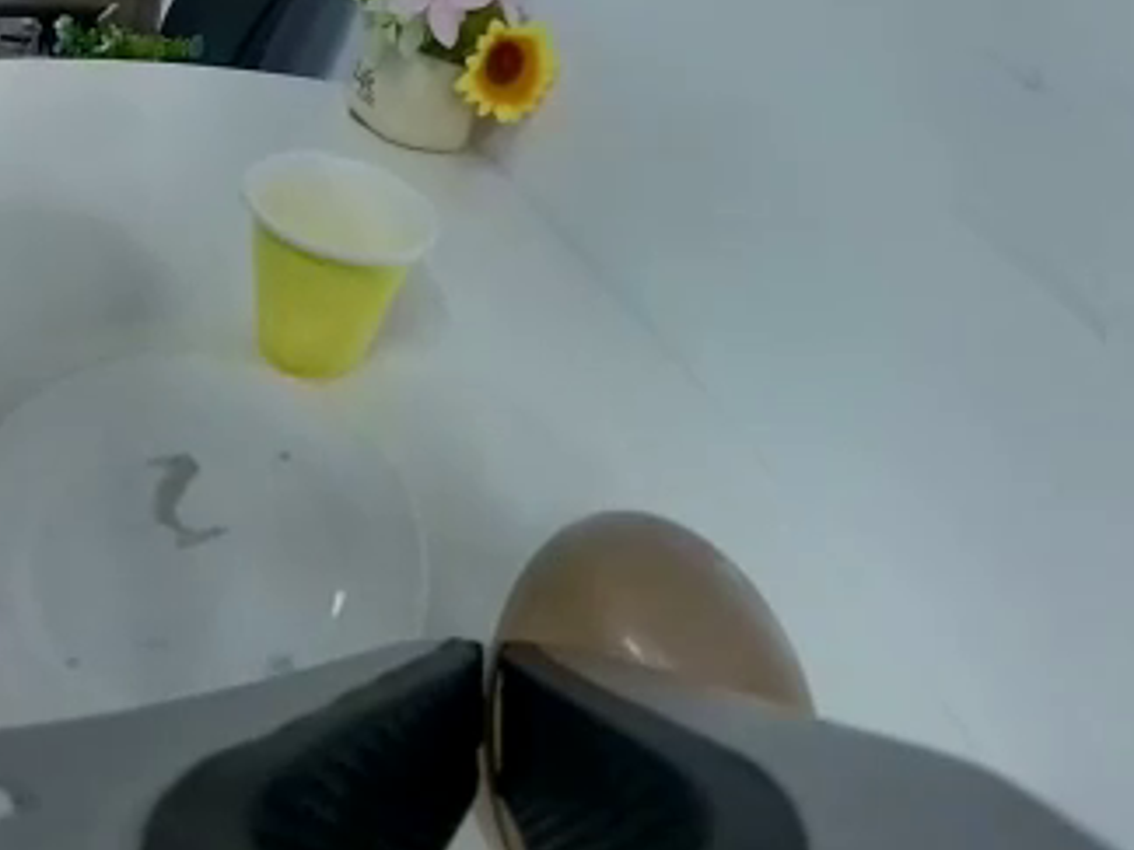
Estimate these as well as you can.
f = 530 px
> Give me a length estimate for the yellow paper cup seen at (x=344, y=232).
About 89 mm, I think.
